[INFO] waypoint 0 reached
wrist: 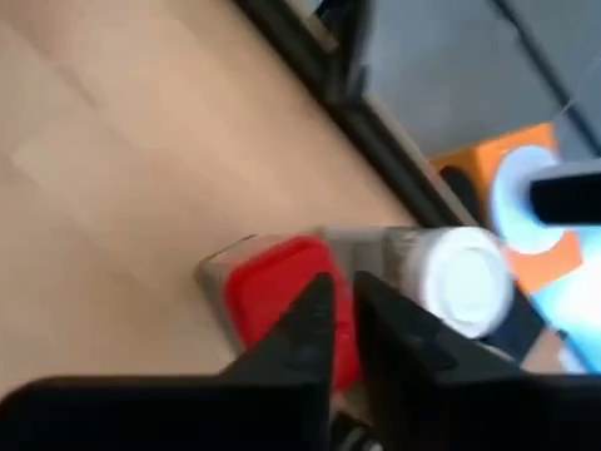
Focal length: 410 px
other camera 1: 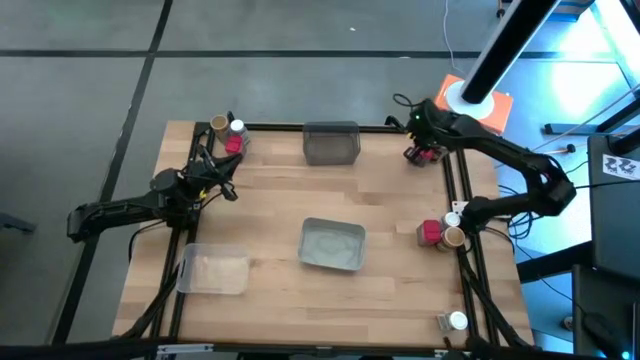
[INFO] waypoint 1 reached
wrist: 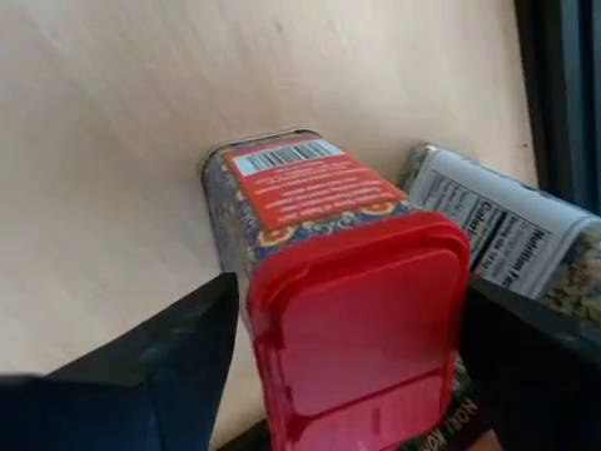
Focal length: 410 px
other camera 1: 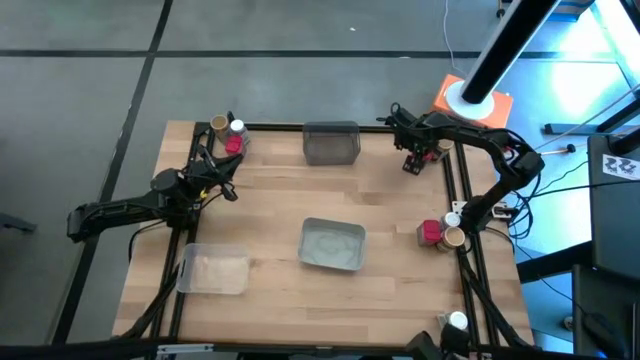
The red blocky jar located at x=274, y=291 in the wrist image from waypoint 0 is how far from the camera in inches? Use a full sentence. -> The range from the camera to the red blocky jar located at x=274, y=291 in the wrist image from waypoint 0 is 6.3 in.
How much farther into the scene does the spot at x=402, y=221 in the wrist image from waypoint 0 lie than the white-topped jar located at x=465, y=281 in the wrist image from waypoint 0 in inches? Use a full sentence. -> Along the optical axis, the spot at x=402, y=221 in the wrist image from waypoint 0 lies beyond the white-topped jar located at x=465, y=281 in the wrist image from waypoint 0 by 4.5 in.
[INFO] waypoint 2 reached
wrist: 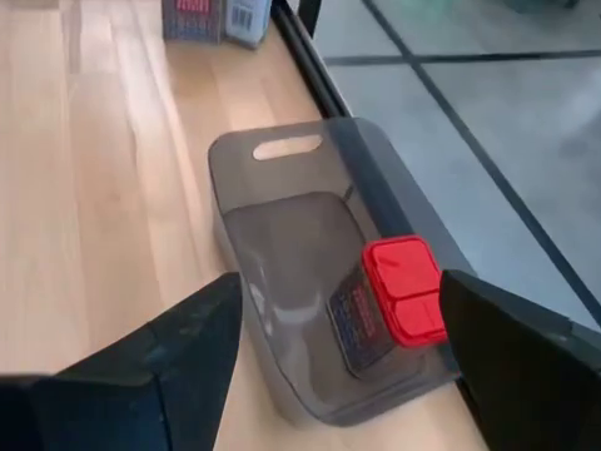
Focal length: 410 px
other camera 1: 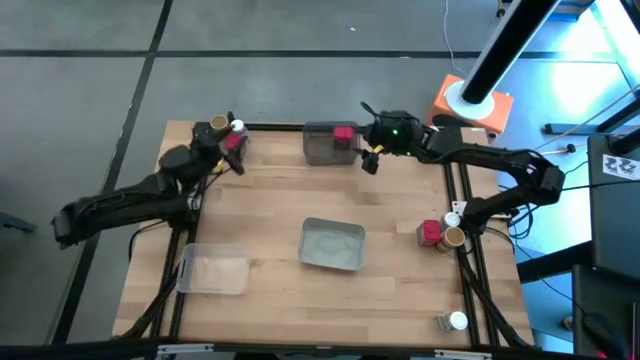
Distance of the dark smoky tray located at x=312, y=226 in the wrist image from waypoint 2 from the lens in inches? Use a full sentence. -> Along the camera's viewing axis, the dark smoky tray located at x=312, y=226 in the wrist image from waypoint 2 is 13.9 in out.
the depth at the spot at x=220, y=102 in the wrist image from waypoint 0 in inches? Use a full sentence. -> From the lens, the spot at x=220, y=102 in the wrist image from waypoint 0 is about 9.2 in away.
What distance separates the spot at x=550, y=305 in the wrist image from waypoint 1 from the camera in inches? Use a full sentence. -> From the lens, the spot at x=550, y=305 in the wrist image from waypoint 1 is about 4.2 in away.
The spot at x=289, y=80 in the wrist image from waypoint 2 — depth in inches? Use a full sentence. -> The range from the camera to the spot at x=289, y=80 in the wrist image from waypoint 2 is 18.0 in.
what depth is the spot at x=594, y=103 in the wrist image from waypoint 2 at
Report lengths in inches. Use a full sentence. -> The spot at x=594, y=103 in the wrist image from waypoint 2 lies at roughly 90.9 in from the camera.
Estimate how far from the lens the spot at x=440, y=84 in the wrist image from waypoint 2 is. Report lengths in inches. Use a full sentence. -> From where the picture was taken, the spot at x=440, y=84 in the wrist image from waypoint 2 is about 81.9 in away.
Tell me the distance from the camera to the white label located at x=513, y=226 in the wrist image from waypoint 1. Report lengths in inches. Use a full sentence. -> The white label located at x=513, y=226 in the wrist image from waypoint 1 appears at a camera distance of 4.8 in.
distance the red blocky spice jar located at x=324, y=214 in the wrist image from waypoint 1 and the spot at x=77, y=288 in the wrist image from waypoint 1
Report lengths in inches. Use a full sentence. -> The spot at x=77, y=288 in the wrist image from waypoint 1 lies at a distance from the red blocky spice jar located at x=324, y=214 in the wrist image from waypoint 1 of about 4.1 in.
